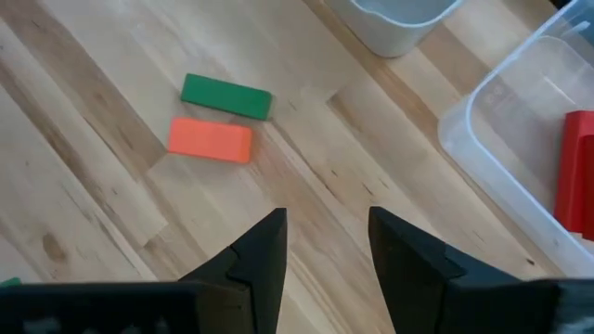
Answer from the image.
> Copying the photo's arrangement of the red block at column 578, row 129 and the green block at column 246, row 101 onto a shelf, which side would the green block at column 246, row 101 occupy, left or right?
Left
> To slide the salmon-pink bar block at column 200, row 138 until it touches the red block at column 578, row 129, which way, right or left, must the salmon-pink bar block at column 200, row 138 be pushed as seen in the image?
Right
